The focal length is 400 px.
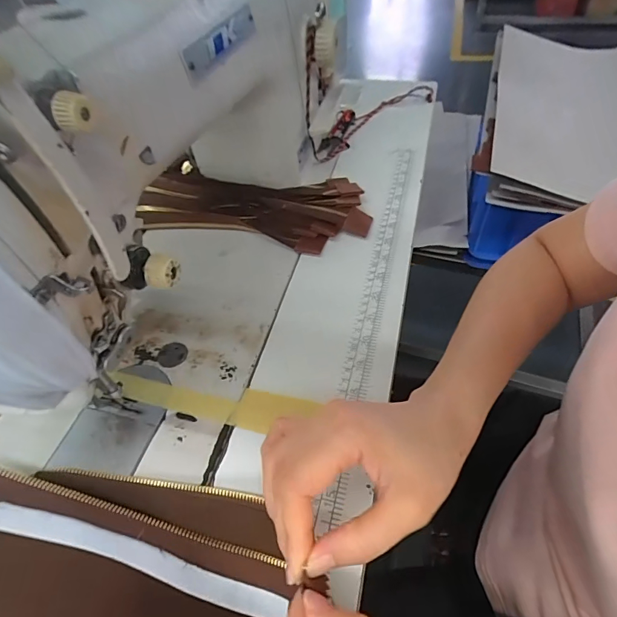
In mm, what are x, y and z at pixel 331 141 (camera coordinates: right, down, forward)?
(30, -220, 521)

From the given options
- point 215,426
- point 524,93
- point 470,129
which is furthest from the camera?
point 470,129

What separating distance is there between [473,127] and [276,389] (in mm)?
1006

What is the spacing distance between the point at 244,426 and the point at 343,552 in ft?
0.422

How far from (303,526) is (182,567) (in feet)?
0.316

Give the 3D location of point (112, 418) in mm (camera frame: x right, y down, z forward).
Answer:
(-146, 82, 295)

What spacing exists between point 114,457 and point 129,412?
3.3 centimetres

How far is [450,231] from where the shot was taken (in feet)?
2.552

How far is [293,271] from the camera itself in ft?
1.245

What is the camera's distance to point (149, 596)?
0.675ft

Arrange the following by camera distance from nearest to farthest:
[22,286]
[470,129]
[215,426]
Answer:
1. [22,286]
2. [215,426]
3. [470,129]

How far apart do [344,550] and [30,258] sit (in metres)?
0.182

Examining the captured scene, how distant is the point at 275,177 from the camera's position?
43.9 cm

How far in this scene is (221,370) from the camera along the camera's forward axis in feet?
1.038

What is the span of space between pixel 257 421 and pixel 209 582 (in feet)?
0.320

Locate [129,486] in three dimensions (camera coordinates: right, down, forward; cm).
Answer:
(-11.7, 11.7, 26.0)

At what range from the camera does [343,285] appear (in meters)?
0.368

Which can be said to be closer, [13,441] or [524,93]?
[13,441]

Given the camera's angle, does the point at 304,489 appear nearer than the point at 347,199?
Yes

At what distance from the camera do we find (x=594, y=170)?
88.9 centimetres

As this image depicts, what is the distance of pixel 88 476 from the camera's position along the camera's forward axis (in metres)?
0.265

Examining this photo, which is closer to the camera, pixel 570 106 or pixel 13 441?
pixel 13 441

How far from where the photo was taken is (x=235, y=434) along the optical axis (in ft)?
0.924
